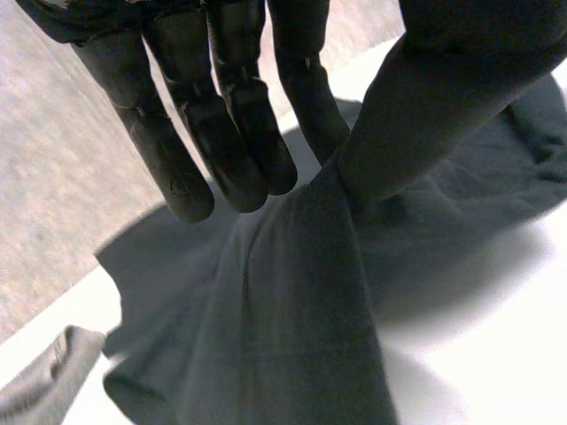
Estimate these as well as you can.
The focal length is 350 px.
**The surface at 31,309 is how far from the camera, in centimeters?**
Estimated at 56.4 cm.

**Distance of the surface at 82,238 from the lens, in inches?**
Close to 23.4 in.

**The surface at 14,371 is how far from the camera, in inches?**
It's about 17.4 in away.

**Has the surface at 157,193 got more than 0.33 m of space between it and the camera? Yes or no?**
yes

